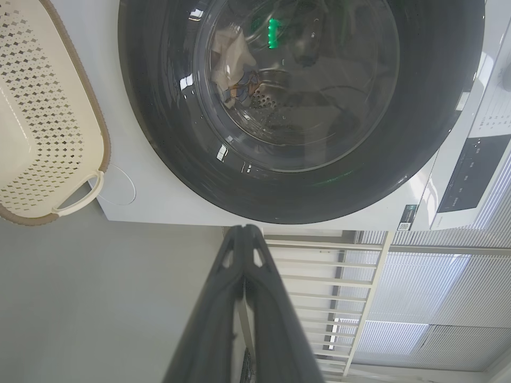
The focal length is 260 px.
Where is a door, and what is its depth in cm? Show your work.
Position in the image: (161, 133)
Edge pixels: (134, 112), (457, 112)
Size in the image = 457 - 134 = 323 px
True size ~ 43.6 cm
Depth = focal length * true size / size in the image = 260 * 43.6 / 323 = 35.1 cm
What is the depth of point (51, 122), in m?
0.419
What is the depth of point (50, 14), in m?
0.325
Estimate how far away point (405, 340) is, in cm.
178.0
